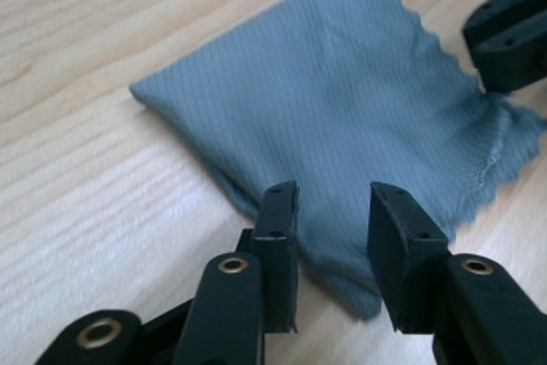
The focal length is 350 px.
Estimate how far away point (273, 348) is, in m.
0.110
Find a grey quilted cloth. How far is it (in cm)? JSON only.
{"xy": [324, 99], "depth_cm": 14.9}
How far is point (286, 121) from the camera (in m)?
0.141
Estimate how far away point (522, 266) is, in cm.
13.3
